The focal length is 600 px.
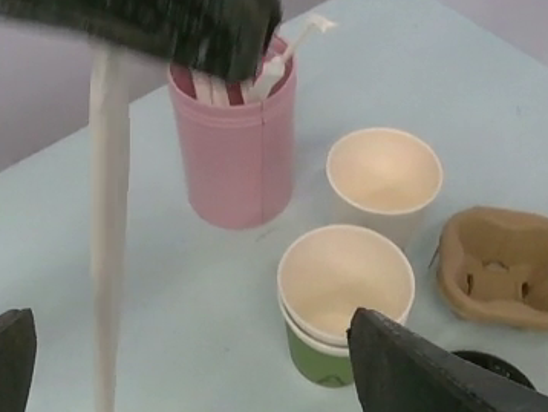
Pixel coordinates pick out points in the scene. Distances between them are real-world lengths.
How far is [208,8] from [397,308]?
0.337 metres

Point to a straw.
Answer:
[104,268]

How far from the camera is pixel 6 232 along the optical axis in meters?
0.576

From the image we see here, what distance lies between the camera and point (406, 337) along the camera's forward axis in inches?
4.78

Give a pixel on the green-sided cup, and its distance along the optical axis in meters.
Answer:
(345,287), 0.450 meters

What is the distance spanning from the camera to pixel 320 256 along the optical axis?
429mm

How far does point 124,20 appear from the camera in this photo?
9.4 cm

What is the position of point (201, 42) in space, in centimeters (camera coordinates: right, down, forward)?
(-1.1, -2.5, 9.4)

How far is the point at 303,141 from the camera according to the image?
2.138ft

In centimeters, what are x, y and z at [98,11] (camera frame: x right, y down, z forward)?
(-2.8, -3.0, 9.4)

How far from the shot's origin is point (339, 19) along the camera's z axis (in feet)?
2.566

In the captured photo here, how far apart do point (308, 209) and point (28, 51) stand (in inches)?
13.41

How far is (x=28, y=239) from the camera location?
57.1 centimetres

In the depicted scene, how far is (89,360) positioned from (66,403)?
0.041 meters

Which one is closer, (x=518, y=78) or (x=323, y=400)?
(x=323, y=400)

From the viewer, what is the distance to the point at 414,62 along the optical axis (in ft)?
2.391

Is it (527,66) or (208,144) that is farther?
(527,66)

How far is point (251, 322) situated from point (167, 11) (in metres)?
0.444
